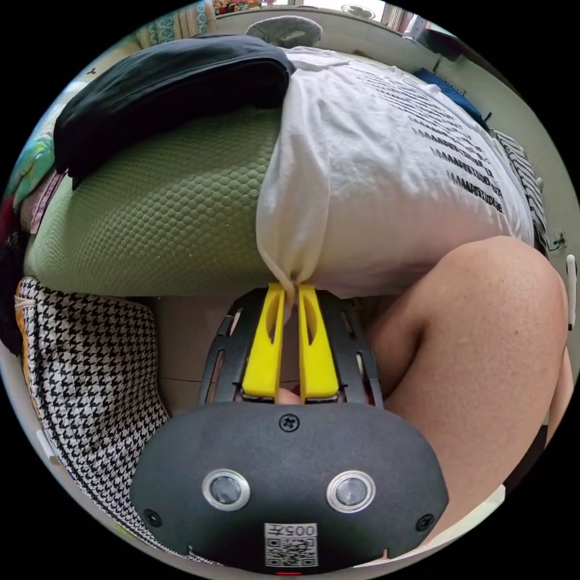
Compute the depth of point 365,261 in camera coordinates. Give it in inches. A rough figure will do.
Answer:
5 inches
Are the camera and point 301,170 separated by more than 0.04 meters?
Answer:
yes
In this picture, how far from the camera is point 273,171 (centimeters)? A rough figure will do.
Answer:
9 centimeters
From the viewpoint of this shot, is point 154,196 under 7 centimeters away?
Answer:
no
